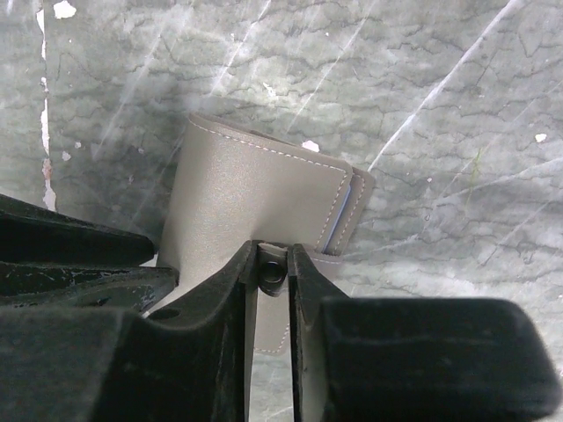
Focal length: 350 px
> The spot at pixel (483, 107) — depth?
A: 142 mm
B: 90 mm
A
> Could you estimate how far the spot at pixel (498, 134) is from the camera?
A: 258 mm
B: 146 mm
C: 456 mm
B
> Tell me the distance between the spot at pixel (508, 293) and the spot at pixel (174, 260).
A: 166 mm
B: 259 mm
A
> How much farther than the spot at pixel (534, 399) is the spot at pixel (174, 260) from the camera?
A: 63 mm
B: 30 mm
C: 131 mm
C
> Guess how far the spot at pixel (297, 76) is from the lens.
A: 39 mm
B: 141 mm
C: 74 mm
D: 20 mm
B
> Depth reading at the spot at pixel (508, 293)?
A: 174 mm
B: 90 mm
A
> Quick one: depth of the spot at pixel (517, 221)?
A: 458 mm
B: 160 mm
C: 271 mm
B
